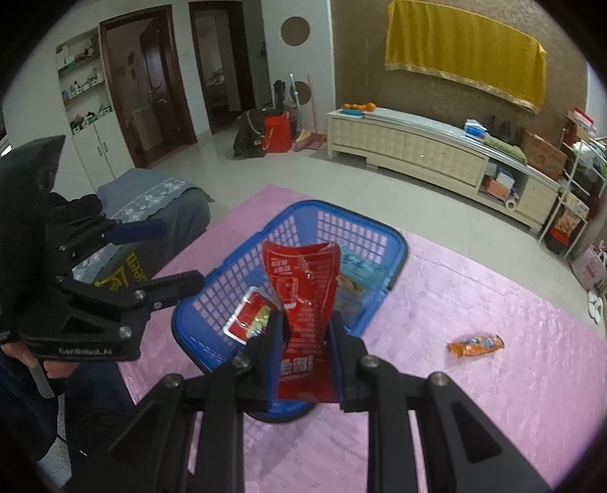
1. What distance is the spot at (118, 339) from the camera at?
about 7.7 cm
2. what is distance between the blue plastic basket at (394, 247) and the orange snack packet at (475, 344)
about 20.3 cm
3. dist the spot at (379, 196) to the red snack packet at (303, 288)?
about 132.0 cm
4. What's the camera depth reading for the blue plastic basket at (394, 247)?
about 27.8 cm
5. How far is the spot at (479, 153) from where the picture was taken?
about 99.5 cm
6. Please tell me the depth of the orange snack packet at (475, 344) as seen from the camera.
about 26.0 cm
7. Identify the one closer to the camera: the spot at (379, 196) or the red snack packet at (303, 288).
the red snack packet at (303, 288)
8. Camera distance of the spot at (338, 350)?
about 8.8 cm
